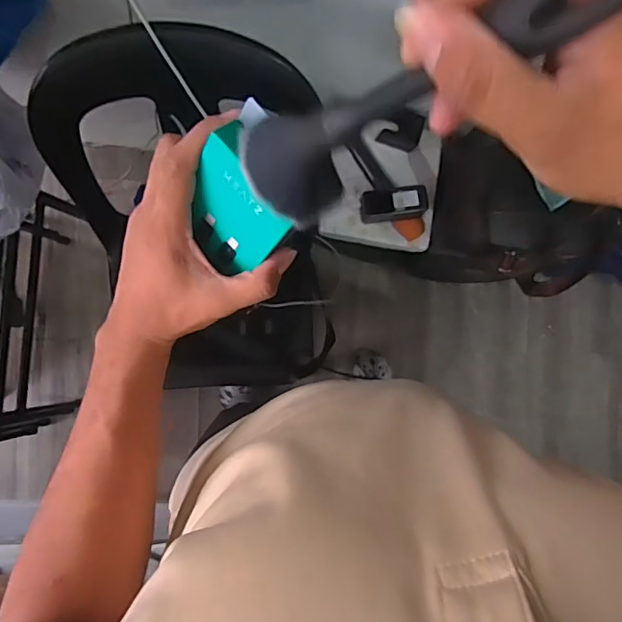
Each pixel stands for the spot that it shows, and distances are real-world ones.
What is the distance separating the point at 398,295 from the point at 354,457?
3.800ft

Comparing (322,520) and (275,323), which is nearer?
(322,520)

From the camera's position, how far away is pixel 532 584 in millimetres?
166

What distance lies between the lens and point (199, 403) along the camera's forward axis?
55.63 inches

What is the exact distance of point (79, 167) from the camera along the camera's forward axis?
0.719 m

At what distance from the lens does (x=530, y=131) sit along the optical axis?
0.602 ft

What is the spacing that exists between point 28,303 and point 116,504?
882 mm

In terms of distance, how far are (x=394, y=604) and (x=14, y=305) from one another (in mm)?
1120

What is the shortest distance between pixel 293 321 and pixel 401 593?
33.41 inches

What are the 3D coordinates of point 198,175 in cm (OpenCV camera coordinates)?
(-7.1, -8.4, 33.3)

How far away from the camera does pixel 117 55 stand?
685 millimetres

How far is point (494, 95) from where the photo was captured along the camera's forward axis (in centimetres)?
17.8

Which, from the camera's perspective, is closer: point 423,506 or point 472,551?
point 472,551

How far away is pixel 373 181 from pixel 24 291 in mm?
764

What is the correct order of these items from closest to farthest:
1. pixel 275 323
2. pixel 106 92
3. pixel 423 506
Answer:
pixel 423 506 < pixel 106 92 < pixel 275 323

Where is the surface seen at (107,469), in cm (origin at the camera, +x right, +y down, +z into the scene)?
(-14.4, 11.4, 35.9)

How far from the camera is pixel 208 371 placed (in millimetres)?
1056

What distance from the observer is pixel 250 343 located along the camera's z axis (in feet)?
3.440

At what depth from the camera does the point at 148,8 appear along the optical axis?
720 millimetres

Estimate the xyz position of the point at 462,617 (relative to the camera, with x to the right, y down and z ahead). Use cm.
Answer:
(4.9, 10.0, 15.9)

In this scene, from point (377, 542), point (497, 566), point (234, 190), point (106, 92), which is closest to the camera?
point (497, 566)

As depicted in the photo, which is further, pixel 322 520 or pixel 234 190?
pixel 234 190

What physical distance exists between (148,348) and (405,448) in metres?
0.198
